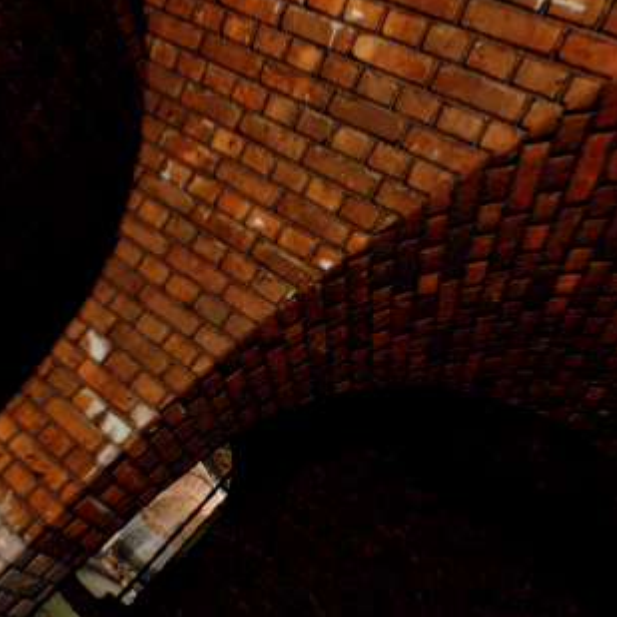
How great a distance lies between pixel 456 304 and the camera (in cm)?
275

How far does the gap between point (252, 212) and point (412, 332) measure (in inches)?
35.5

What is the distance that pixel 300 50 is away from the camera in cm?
239

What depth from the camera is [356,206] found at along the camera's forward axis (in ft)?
7.45

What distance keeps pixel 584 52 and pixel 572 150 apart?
0.93 feet

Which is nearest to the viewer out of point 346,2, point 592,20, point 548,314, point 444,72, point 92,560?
point 592,20

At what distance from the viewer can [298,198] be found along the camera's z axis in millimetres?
2365

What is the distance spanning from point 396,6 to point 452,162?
1.73ft

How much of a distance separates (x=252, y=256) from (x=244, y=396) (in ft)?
1.97

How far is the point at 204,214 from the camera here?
2.50 m

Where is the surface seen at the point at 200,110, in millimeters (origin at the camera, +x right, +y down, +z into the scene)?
(-436, -748, 2587)

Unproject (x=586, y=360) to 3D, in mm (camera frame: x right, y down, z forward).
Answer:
(1301, 274, 3186)

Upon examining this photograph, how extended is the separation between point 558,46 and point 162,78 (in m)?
1.47

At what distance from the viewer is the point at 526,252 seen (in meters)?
2.52

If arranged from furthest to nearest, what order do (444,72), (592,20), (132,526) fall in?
(132,526)
(444,72)
(592,20)

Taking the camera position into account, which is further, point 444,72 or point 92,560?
point 92,560

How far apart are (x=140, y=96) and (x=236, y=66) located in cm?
248

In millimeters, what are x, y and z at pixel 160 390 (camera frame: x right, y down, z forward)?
(-552, 310, 2289)

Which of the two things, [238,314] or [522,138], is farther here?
[238,314]

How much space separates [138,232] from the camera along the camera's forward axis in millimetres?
2585

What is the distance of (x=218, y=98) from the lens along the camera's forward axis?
255 centimetres

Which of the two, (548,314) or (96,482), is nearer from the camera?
(96,482)

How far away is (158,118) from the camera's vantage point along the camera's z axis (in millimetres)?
2667
